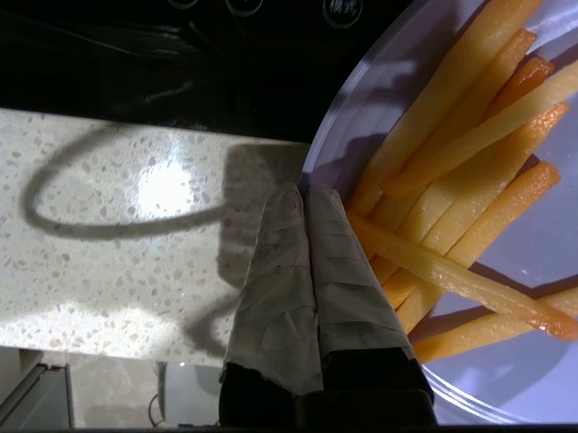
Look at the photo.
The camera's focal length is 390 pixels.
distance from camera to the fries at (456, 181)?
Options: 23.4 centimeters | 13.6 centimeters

13.6 centimeters

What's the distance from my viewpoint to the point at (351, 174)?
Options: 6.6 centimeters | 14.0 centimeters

14.0 centimeters

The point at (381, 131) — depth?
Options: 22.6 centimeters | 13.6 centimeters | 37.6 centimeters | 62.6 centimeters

13.6 centimeters

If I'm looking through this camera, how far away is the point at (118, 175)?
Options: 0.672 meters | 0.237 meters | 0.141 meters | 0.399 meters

0.141 meters

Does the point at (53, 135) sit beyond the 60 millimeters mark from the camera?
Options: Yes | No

Yes

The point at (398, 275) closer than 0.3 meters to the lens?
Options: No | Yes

Yes

